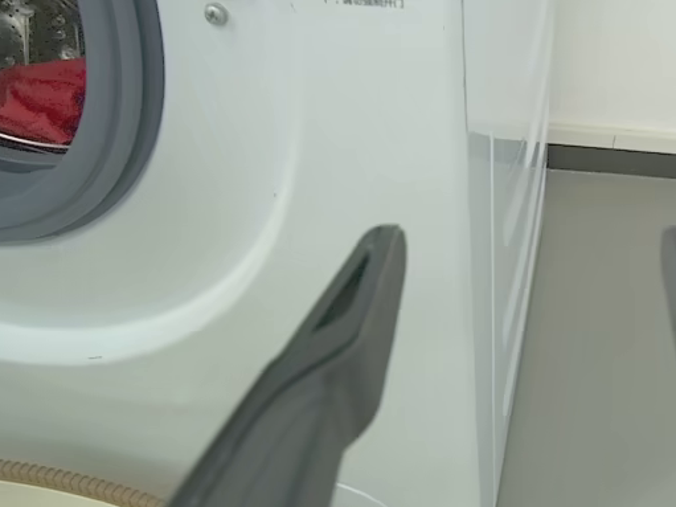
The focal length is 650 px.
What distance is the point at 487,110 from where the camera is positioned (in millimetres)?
279

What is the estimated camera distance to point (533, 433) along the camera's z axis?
617 millimetres

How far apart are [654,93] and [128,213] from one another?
2.278 ft

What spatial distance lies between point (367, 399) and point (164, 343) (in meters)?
0.335

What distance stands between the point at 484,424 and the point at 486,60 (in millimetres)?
239

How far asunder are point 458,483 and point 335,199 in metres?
0.235

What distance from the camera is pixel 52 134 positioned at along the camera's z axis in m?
0.485

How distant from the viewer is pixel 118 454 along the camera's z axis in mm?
529

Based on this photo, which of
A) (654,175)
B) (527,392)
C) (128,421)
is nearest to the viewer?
(128,421)

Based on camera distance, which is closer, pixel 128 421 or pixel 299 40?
pixel 299 40

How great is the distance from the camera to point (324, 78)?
25.4 cm

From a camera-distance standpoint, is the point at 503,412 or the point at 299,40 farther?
the point at 503,412

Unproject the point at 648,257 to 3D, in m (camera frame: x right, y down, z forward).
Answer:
(0.384, 0.008, 0.761)

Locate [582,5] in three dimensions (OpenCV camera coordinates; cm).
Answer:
(30.0, -31.4, 76.1)

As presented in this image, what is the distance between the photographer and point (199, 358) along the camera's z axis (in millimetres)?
410

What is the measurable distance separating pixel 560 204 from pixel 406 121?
2.215 ft

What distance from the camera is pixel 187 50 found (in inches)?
11.58

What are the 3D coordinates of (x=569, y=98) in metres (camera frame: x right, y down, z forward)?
(0.313, -0.216, 0.853)

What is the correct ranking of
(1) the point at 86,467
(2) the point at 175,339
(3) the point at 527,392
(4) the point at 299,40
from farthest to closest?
(3) the point at 527,392 > (1) the point at 86,467 > (2) the point at 175,339 > (4) the point at 299,40

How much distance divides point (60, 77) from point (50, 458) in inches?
11.24

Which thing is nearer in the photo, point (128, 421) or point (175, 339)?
point (175, 339)

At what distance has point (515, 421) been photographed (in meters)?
0.633

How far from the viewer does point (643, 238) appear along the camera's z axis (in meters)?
0.787
